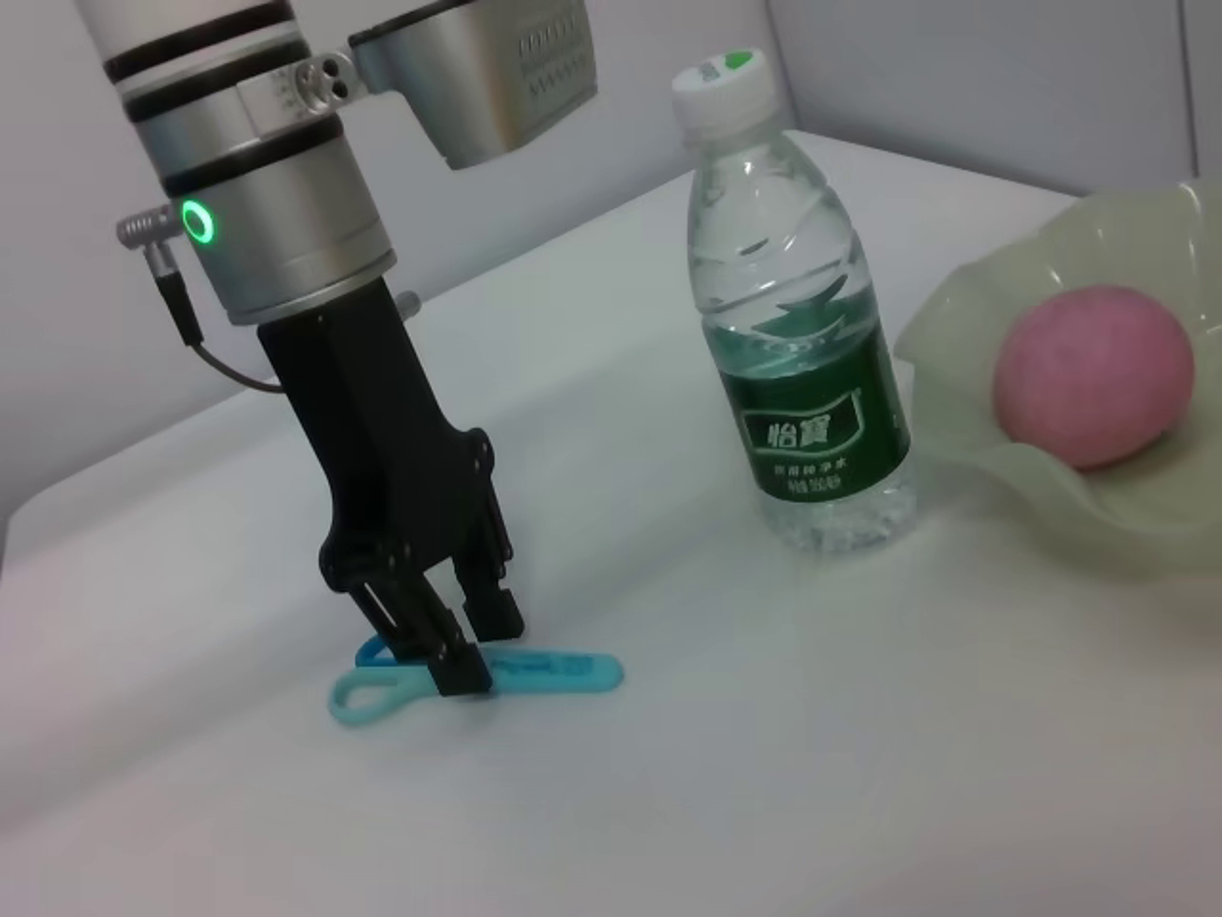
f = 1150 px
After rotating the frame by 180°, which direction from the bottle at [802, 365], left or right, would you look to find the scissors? right
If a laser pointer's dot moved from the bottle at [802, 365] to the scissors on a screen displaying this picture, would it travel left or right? left
